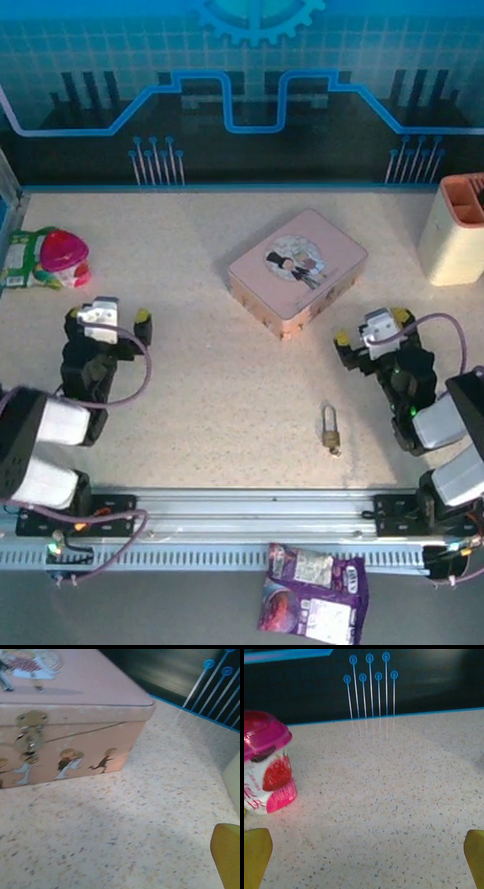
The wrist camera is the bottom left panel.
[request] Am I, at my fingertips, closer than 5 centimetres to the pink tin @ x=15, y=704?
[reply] no
